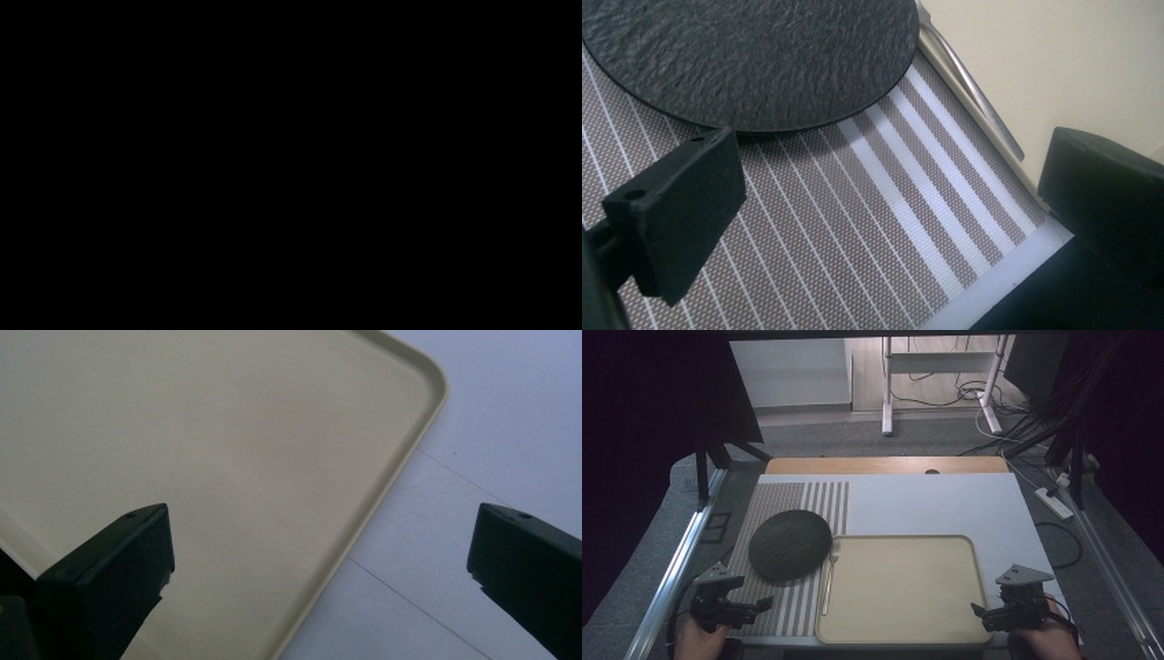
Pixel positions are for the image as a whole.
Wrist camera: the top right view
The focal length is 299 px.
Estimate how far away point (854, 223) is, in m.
0.17
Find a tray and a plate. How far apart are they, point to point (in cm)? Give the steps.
Tray: pixel (1063, 62), depth ≈ 25.9 cm
Plate: pixel (752, 55), depth ≈ 18.6 cm
Difference in the image plane ≈ 24.3 cm
Depth difference = 25.9 − 18.6 = 7.3 cm
Distance = √(difference in the image plane² + depth difference²) = √(24.3² + 7.3²) = 25.4 cm
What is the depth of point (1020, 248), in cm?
18.6
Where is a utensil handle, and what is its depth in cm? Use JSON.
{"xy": [973, 88], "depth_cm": 22.7}
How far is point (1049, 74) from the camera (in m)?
0.25
